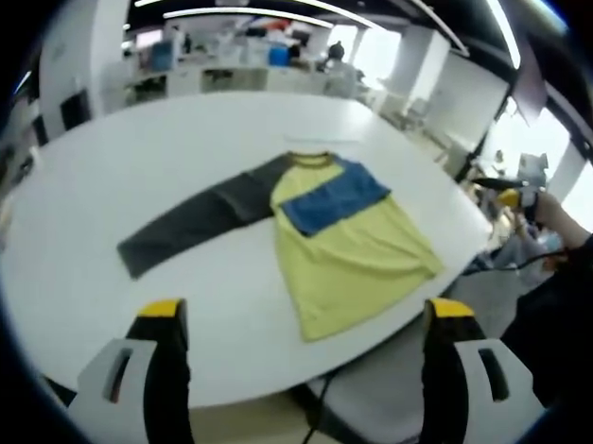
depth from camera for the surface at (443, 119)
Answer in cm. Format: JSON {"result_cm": 330.8}
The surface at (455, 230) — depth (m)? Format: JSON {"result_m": 0.482}
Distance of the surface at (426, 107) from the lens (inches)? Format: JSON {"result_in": 116.6}
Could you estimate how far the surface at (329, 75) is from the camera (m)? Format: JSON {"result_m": 2.106}
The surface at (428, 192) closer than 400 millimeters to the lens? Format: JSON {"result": false}
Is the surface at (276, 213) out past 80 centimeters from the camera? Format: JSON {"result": false}
